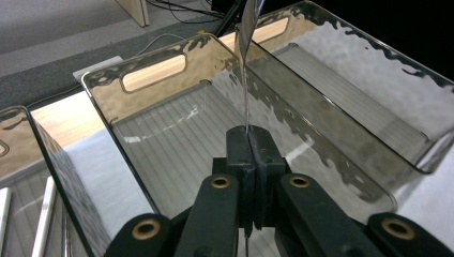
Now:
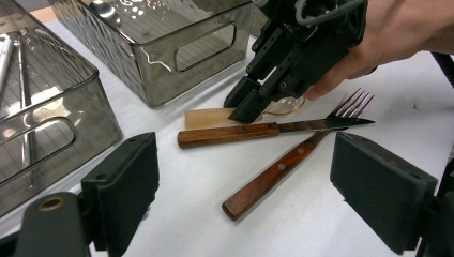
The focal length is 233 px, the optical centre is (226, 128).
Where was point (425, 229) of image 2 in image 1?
on the gripper
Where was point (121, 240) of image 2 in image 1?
on the gripper
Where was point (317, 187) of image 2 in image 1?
out of view
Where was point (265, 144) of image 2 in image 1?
out of view
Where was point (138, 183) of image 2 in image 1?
on the gripper
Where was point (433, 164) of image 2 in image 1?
out of view
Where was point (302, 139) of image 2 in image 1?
out of view
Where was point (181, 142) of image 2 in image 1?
out of view
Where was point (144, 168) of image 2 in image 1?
on the gripper
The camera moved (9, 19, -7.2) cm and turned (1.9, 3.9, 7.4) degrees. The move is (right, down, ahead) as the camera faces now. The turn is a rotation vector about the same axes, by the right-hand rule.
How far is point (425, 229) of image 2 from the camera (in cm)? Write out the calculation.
Same point in image 1: it moves with the camera, so can't triangulate
Estimated depth: about 6.3 cm
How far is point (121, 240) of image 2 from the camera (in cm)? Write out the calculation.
Same point in image 1: it moves with the camera, so can't triangulate
Estimated depth: about 6.9 cm
